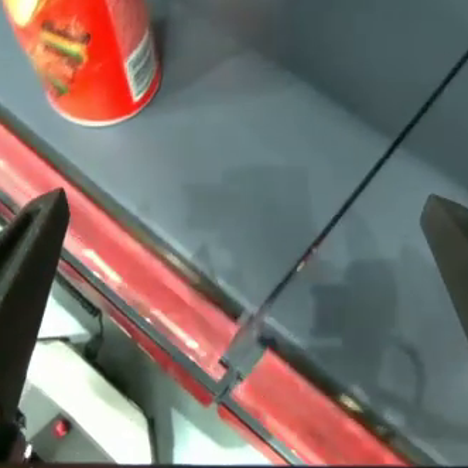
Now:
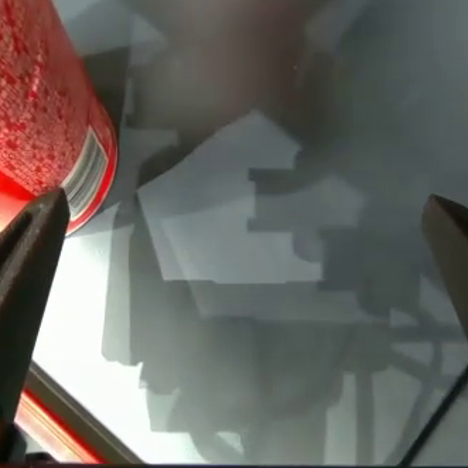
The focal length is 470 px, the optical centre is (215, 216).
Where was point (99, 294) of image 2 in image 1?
[124, 142]
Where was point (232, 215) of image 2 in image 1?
[213, 95]
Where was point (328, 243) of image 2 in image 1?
[280, 110]
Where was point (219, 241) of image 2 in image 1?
[204, 110]
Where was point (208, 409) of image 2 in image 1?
[196, 208]
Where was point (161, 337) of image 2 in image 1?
[165, 166]
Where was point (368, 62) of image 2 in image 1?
[307, 5]
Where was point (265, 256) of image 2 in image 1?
[235, 118]
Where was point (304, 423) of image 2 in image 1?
[263, 217]
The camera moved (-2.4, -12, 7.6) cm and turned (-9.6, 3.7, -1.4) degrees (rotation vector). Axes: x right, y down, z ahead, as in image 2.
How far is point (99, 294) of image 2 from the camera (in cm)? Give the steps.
Same point in image 1: (124, 142)
Lens distortion: small
Corrected for the turn = (124, 142) rotated by (9.6, -3.7, 1.4) degrees = (90, 54)
Shift in y = 54 - 294 = -240 px
Pixels from centre = 54 - 216 = -162 px
Depth = (focal length * move down - pixels from centre * move ahead) / shift = (470 * (-12) - (-162) * 7.6) / (-240) = (-5640 - (-1231.2)) / (-240) = -4408.8 / (-240) = 18.4 cm
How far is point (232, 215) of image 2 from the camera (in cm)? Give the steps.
Same point in image 1: (213, 95)
Lens distortion: small
Corrected for the turn = (213, 95) rotated by (9.6, -3.7, 1.4) degrees = (186, 6)
Shift in y = 6 - 215 = -209 px
Pixels from centre = 6 - 216 = -210 px
Depth = (focal length * move down - pixels from centre * move ahead) / shift = (470 * (-12) - (-210) * 7.6) / (-209) = (-5640 - (-1596)) / (-209) = -4044 / (-209) = 19.3 cm
